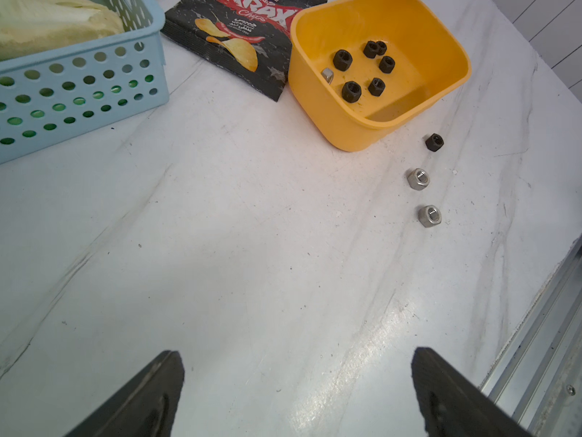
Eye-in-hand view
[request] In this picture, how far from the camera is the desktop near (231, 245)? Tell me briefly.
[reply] Somewhere near 9 inches.
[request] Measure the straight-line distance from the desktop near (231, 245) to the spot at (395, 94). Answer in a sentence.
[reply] That's roughly 12 inches.
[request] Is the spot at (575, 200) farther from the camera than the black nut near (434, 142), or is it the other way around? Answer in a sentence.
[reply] The spot at (575, 200) is deeper.
